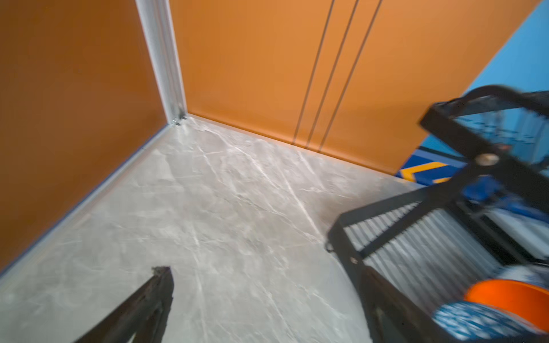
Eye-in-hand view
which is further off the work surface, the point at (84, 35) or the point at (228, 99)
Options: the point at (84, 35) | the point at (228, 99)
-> the point at (84, 35)
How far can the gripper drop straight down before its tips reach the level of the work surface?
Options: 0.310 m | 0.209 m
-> 0.209 m
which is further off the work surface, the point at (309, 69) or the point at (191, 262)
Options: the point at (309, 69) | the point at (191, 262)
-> the point at (309, 69)
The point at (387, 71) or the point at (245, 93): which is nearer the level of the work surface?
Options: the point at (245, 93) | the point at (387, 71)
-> the point at (245, 93)
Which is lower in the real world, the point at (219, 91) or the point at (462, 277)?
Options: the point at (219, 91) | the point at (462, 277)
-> the point at (462, 277)
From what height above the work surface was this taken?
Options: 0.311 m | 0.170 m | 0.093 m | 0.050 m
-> 0.311 m
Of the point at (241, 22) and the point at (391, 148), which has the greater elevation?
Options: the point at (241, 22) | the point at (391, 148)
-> the point at (241, 22)
